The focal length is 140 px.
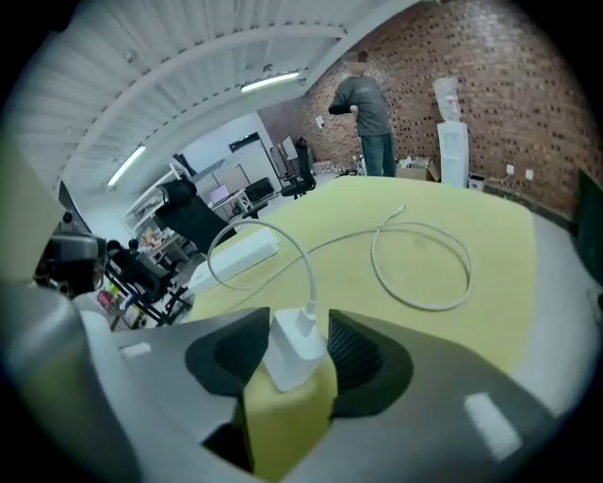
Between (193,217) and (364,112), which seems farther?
(364,112)

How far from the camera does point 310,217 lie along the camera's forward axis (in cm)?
35.9

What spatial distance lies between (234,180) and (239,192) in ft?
8.065

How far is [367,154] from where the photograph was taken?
1.272 m

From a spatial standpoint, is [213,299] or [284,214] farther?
[284,214]

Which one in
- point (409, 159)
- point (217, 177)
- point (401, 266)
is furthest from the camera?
point (217, 177)

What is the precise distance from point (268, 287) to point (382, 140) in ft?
5.348

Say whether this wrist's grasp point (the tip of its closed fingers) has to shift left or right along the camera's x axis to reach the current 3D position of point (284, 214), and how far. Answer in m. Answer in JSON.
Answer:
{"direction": "left", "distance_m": 0.044}

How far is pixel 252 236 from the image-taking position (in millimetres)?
331

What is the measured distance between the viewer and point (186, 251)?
314.4 centimetres

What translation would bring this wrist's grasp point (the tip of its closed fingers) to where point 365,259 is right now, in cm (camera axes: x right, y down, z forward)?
(9.7, -2.2, 8.1)

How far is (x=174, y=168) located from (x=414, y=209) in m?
3.679

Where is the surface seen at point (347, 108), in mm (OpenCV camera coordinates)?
(444, -1215, 1039)

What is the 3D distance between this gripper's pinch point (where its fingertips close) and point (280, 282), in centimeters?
11.2

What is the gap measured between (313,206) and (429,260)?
1.063 ft

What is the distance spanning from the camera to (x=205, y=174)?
3726 millimetres

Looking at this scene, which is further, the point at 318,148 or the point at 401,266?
the point at 318,148

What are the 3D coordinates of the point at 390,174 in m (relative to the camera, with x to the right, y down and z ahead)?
(1.043, -0.722, 1.409)

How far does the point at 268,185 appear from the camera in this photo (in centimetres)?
403.4

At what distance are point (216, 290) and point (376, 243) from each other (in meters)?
0.308

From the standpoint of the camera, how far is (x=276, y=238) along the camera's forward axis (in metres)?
0.317

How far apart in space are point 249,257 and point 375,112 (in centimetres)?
159.5

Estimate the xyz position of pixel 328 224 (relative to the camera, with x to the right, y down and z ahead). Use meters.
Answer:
(0.060, -0.029, 0.301)

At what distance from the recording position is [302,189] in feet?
7.063

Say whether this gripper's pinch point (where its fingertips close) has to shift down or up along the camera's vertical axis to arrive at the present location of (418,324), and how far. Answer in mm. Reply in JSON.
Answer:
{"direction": "down", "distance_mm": 28}

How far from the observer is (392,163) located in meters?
1.303

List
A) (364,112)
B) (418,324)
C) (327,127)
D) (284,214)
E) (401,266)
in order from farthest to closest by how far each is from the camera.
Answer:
(327,127), (364,112), (284,214), (401,266), (418,324)
